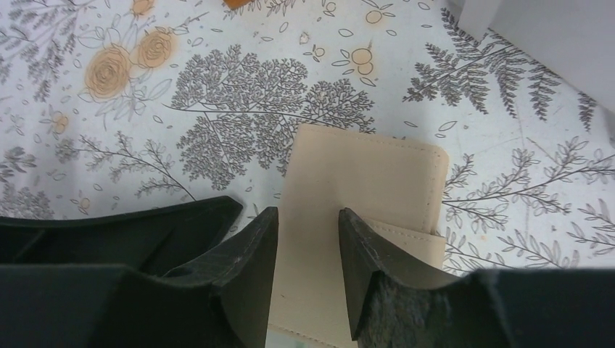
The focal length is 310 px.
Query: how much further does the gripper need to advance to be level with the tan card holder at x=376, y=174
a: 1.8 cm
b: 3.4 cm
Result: a
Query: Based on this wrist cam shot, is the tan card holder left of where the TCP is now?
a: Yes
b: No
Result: b
